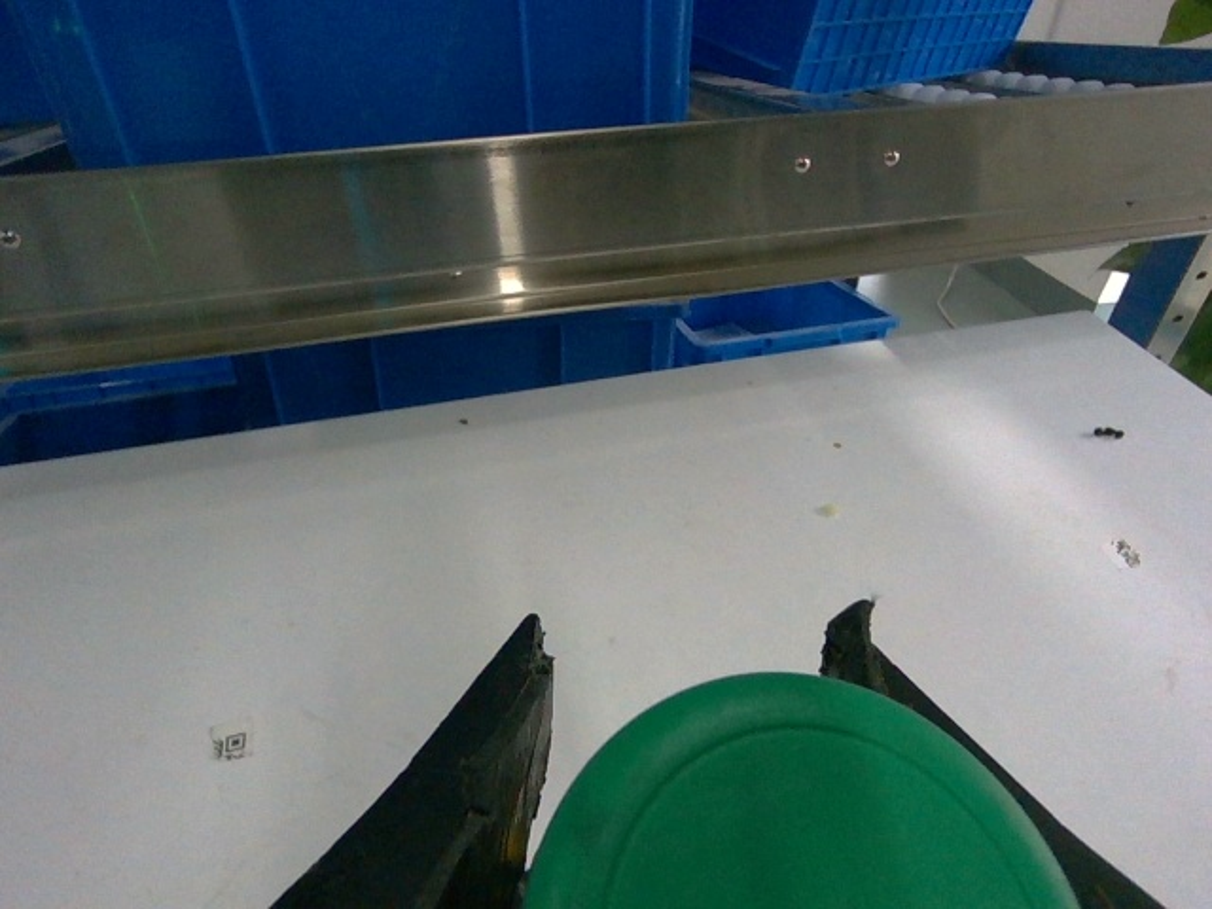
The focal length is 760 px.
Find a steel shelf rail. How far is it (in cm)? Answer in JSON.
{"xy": [646, 231], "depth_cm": 42.2}
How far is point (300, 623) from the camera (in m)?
0.37
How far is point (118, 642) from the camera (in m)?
0.37
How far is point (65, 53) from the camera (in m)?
0.34
